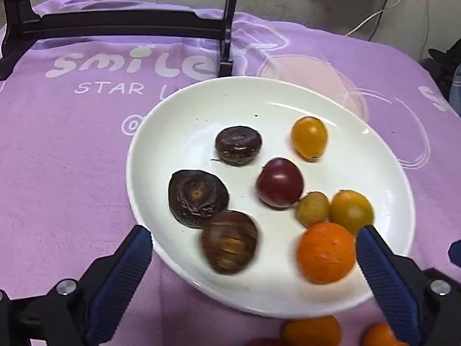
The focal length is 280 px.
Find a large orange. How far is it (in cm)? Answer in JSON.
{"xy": [325, 255], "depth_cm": 17.6}
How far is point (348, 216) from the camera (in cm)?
20.8
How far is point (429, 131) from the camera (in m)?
0.37
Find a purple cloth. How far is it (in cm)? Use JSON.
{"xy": [27, 152], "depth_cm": 21.4}
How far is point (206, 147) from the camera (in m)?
0.27
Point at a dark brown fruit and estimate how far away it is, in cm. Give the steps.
Position in the image: (197, 194)
Endpoints: (172, 212), (217, 177)
Apparent span = √((217 − 172)² + (212 − 177)²) = 57 px
Real span ≈ 4.3 cm
Depth = focal length × real span / apparent span = 280 × 4.3 / 57 = 21.1 cm
